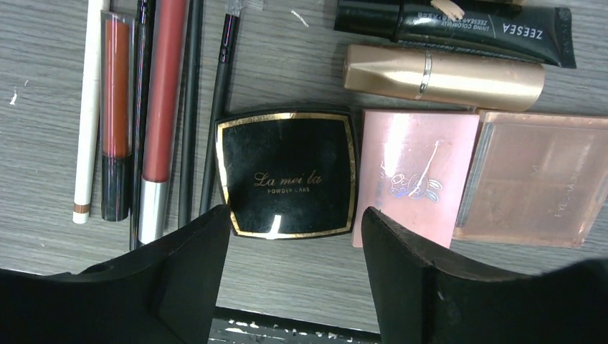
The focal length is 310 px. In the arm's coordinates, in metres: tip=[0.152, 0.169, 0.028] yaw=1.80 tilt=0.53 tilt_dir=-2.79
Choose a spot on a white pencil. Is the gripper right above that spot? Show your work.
White pencil: pixel (89, 107)
Going straight down, the gripper lands at: (294, 212)
Offset right in the picture ≈ -0.103 m
Offset up in the picture ≈ 0.049 m
Picture right, in the arm's axes = (cos(yaw), sin(yaw)) = (cos(1.80), sin(1.80)) = (-0.227, 0.974)
Picture up, in the arm's axes = (-sin(yaw), cos(yaw)) = (-0.974, -0.227)
Move = offset right × picture right + offset up × picture up = -0.103 × (-0.227, 0.974) + 0.049 × (-0.974, -0.227) = (-0.024, -0.111) m
Goal = tip + move = (0.152, 0.169) + (-0.024, -0.111) = (0.128, 0.058) m
Length of the move = √((-0.024)² + (-0.111)²) = 0.114 m
Lined up (within 0.02 m)? 0.114 ≥ 0.02, so no
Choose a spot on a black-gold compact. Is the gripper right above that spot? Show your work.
Black-gold compact: pixel (287, 174)
Going straight down, the gripper lands at: (294, 212)
Offset right in the picture ≈ -0.004 m
Offset up in the picture ≈ 0.019 m
Picture right, in the arm's axes = (cos(yaw), sin(yaw)) = (cos(1.80), sin(1.80)) = (-0.227, 0.974)
Picture up, in the arm's axes = (-sin(yaw), cos(yaw)) = (-0.974, -0.227)
Move = offset right × picture right + offset up × picture up = -0.004 × (-0.227, 0.974) + 0.019 × (-0.974, -0.227) = (-0.018, -0.008) m
Goal = tip + move = (0.152, 0.169) + (-0.018, -0.008) = (0.134, 0.161) m
Length of the move = √((-0.018)² + (-0.008)²) = 0.01970 m
Lined up (within 0.02 m)? 0.01970 < 0.02, so yes
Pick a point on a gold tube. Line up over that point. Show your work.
Gold tube: pixel (444, 76)
Going straight down, the gripper lands at: (294, 212)
Offset right in the picture ≈ 0.061 m
Offset up in the picture ≈ 0.064 m
Picture right, in the arm's axes = (cos(yaw), sin(yaw)) = (cos(1.80), sin(1.80)) = (-0.227, 0.974)
Picture up, in the arm's axes = (-sin(yaw), cos(yaw)) = (-0.974, -0.227)
Move = offset right × picture right + offset up × picture up = 0.061 × (-0.227, 0.974) + 0.064 × (-0.974, -0.227) = (-0.076, 0.045) m
Goal = tip + move = (0.152, 0.169) + (-0.076, 0.045) = (0.076, 0.214) m
Length of the move = √((-0.076)² + 0.045²) = 0.088 m
Lined up to begin with (within 0.02 m)? 0.088 ≥ 0.02, so no
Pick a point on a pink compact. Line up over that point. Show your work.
Pink compact: pixel (416, 175)
Going straight down, the gripper lands at: (294, 212)
Offset right in the picture ≈ 0.058 m
Offset up in the picture ≈ 0.017 m
Picture right, in the arm's axes = (cos(yaw), sin(yaw)) = (cos(1.80), sin(1.80)) = (-0.227, 0.974)
Picture up, in the arm's axes = (-sin(yaw), cos(yaw)) = (-0.974, -0.227)
Move = offset right × picture right + offset up × picture up = 0.058 × (-0.227, 0.974) + 0.017 × (-0.974, -0.227) = (-0.030, 0.053) m
Goal = tip + move = (0.152, 0.169) + (-0.030, 0.053) = (0.122, 0.222) m
Length of the move = √((-0.030)² + 0.053²) = 0.061 m
Lined up to begin with (within 0.02 m)? 0.061 ≥ 0.02, so no
